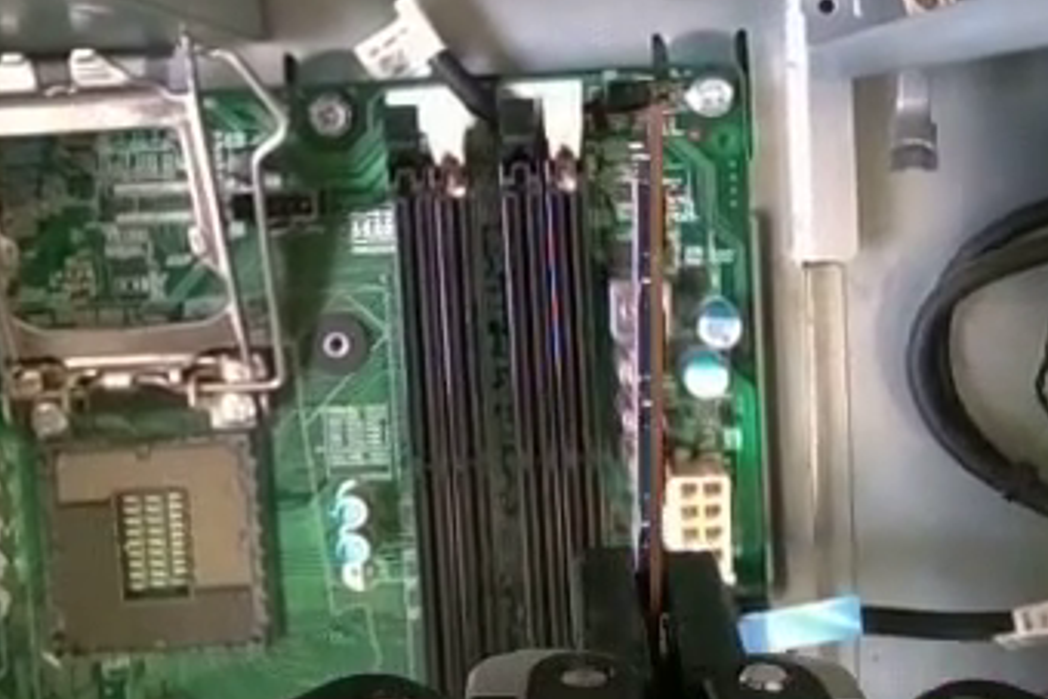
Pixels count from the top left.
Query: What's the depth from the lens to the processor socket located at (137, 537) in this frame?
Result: 23.3 cm
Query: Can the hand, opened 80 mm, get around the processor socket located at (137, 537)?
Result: Yes
